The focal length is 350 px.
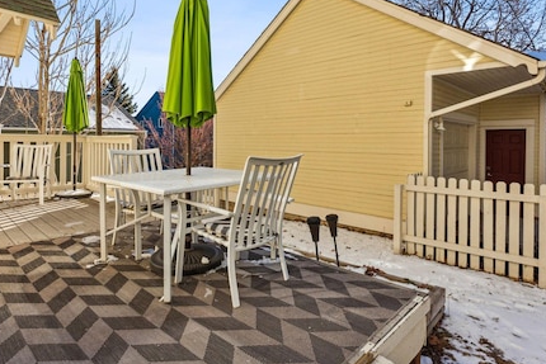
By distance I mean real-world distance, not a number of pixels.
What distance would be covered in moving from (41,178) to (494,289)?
6.41 metres

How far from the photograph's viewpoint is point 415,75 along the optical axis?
591cm

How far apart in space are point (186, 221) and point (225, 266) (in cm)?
71

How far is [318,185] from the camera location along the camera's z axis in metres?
7.43

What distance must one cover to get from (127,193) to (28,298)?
1.15 m

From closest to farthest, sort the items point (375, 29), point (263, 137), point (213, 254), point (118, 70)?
point (213, 254), point (375, 29), point (263, 137), point (118, 70)

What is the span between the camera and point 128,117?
16.5m

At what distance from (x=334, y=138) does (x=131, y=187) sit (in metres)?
5.11

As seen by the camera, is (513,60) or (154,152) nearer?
(154,152)

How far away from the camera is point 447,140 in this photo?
6773 millimetres

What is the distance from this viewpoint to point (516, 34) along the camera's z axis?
14654mm

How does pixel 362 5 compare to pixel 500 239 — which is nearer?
pixel 500 239

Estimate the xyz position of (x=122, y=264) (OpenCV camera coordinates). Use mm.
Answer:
(-1346, 722, 3188)

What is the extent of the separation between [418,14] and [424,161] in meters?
2.47

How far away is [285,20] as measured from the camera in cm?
774

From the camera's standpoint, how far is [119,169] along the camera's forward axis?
3712 millimetres

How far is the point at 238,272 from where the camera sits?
317cm

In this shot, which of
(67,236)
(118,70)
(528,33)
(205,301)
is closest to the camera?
(205,301)

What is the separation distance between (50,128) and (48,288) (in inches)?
335

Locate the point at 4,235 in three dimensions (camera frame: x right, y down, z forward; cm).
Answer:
(-296, 57, 388)

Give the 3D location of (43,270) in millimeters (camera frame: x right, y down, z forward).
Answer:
(-1912, 727, 2968)

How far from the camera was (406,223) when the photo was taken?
5.32 meters
